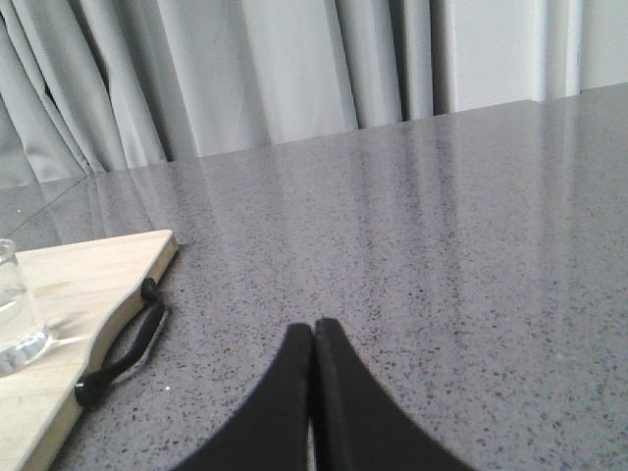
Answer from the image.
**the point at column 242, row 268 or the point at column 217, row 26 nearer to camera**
The point at column 242, row 268.

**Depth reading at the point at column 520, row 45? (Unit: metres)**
0.688 m.

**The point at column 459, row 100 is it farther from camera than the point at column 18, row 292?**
Yes.

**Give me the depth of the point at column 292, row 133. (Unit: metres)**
0.736 m.

